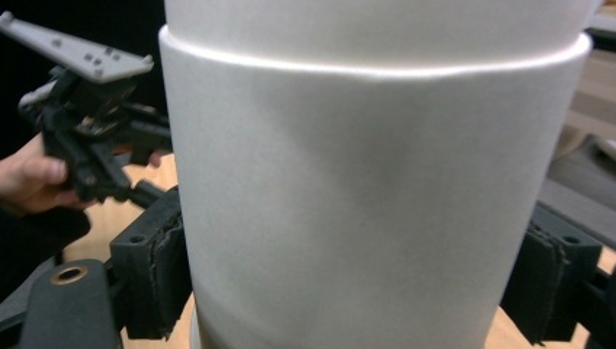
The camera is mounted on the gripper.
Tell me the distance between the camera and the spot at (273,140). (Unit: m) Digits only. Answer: 0.042
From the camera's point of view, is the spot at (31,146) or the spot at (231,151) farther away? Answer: spot at (31,146)
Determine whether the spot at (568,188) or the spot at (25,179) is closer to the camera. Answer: spot at (25,179)
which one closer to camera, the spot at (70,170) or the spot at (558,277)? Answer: spot at (558,277)
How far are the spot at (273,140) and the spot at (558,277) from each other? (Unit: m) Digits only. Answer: 0.066
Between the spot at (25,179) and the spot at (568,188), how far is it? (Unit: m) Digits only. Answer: 1.812
